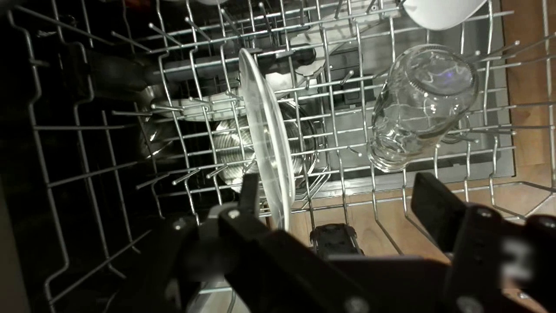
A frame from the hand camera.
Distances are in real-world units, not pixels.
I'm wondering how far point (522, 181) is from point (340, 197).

23.9 cm

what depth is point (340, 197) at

45.2 cm

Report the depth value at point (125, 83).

39.0 cm

